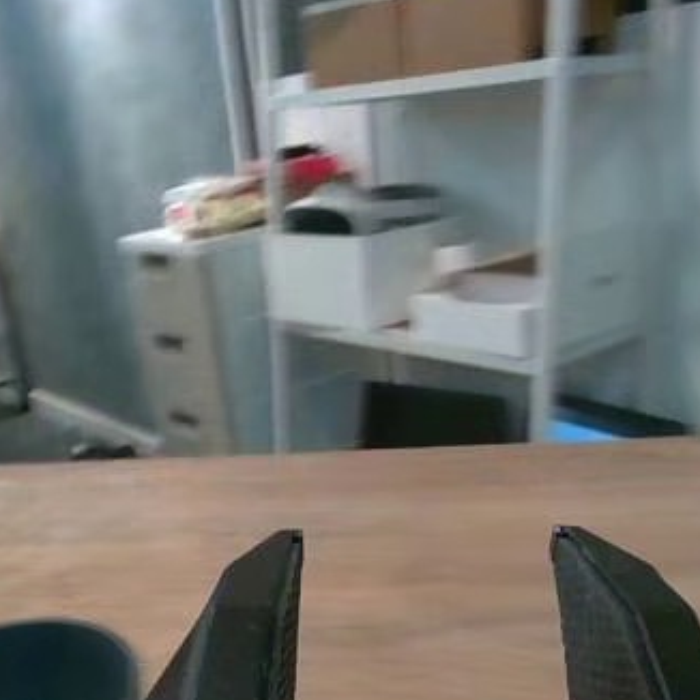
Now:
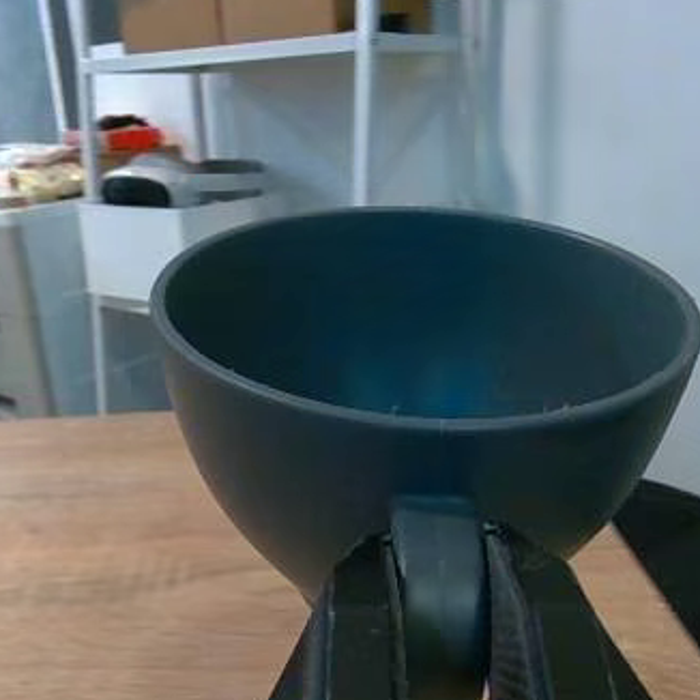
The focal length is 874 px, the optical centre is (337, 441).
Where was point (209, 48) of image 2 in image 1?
[397, 80]
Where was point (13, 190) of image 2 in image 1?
[199, 221]
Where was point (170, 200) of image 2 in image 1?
[352, 228]
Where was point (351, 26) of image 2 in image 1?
[542, 52]
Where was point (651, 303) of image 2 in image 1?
moved
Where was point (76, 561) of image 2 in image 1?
[338, 598]
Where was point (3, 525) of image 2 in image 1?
hidden
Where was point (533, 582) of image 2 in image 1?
on the gripper
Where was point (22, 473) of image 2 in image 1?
[267, 508]
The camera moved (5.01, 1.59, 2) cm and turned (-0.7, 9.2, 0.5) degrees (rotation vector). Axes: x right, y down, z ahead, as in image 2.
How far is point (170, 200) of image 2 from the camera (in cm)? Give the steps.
In image 1: (352, 228)
Lens distortion: small
With the camera's turn undone = (352, 228) rotated by (0.7, -9.2, -0.5) degrees = (209, 215)
Shift in x = 209 − 170 = 39 px
Pixels from centre = 209 − 337 = -128 px
Depth = (focal length × move right − pixels from centre × move ahead) ÷ shift = (874 × 5.01 − (-128) × 2) ÷ 39 = (4378.74 − (-256)) ÷ 39 = 4634.74 ÷ 39 = 118.8 cm
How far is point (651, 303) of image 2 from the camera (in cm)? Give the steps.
In image 1: it moved, so can't triangulate
Depth ≈ 15.1 cm
